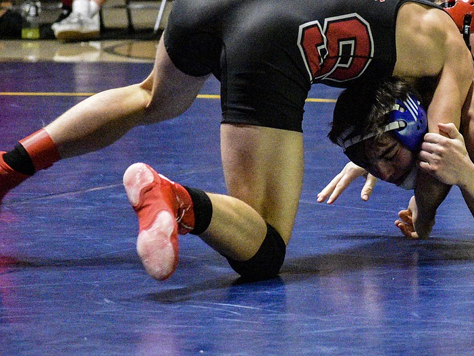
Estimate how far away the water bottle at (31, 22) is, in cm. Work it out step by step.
Edge pixels: (30, 0), (30, 39)
Physical span ≈ 30.1 cm
Span in the image = 39 - 0 = 39 px
Focal length ≈ 2180 px
Distance from the camera = focal length * physical span / span in the image = 2180 * 30.1 / 39 = 1682.5 cm
